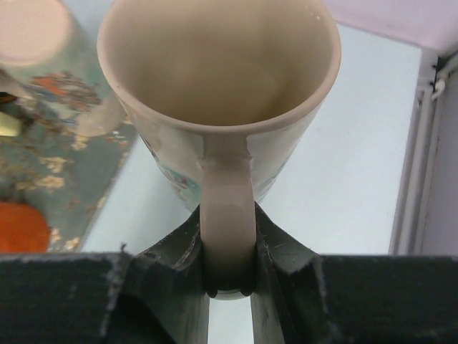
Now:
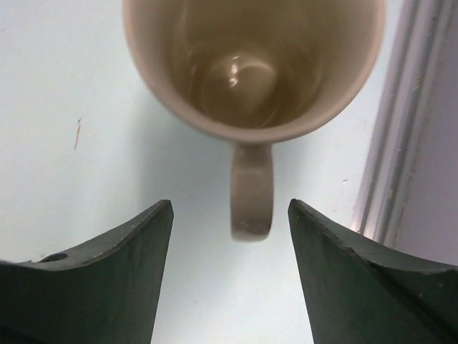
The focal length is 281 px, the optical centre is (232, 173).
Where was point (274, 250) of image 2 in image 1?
hidden
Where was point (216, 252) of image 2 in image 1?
hidden
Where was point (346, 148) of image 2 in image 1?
[378, 231]
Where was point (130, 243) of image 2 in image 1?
on the gripper
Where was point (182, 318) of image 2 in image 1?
out of view
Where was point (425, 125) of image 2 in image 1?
[431, 219]
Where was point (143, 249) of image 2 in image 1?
on the gripper
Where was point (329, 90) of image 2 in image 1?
moved
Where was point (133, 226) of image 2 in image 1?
on the gripper
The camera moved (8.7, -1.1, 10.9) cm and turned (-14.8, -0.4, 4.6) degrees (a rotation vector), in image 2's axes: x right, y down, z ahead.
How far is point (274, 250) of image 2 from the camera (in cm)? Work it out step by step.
In image 1: hidden, so can't triangulate
Depth ≈ 24.0 cm
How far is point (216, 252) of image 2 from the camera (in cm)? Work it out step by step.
In image 1: hidden, so can't triangulate
Depth ≈ 23.9 cm
